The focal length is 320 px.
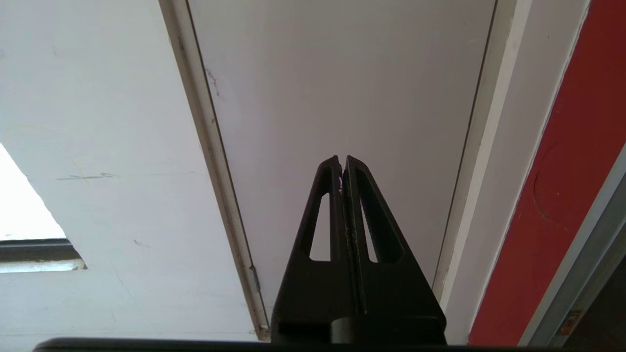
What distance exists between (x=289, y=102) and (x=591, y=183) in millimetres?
514

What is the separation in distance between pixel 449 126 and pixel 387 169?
152 millimetres

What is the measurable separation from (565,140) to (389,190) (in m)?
0.330

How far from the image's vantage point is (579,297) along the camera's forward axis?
1.893 feet

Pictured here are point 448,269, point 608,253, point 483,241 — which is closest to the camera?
point 608,253

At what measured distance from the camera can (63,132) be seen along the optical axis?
0.632 meters

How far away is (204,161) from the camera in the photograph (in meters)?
0.661

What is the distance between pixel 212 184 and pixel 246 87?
22.5 cm

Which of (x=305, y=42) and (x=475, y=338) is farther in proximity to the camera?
(x=475, y=338)

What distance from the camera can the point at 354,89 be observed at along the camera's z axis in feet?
1.971

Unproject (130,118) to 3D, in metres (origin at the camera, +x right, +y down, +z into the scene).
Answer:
(-0.349, -0.115, 0.611)

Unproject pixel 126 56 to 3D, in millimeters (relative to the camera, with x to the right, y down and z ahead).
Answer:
(-320, -210, 547)

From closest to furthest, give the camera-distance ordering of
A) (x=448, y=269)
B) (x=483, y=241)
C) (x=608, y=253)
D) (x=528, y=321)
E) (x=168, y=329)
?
(x=608, y=253), (x=528, y=321), (x=483, y=241), (x=448, y=269), (x=168, y=329)

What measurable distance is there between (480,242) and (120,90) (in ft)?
2.718

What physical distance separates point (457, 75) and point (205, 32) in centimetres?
45.4

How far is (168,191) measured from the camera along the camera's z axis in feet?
2.316

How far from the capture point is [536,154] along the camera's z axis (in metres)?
0.607

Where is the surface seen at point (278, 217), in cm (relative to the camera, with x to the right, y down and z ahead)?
(-8.4, 9.5, 78.3)

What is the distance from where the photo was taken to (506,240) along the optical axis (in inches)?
28.52

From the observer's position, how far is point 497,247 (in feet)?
2.484

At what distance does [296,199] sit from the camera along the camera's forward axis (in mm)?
750

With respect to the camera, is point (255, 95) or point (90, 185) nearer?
point (255, 95)

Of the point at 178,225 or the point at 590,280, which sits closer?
the point at 590,280
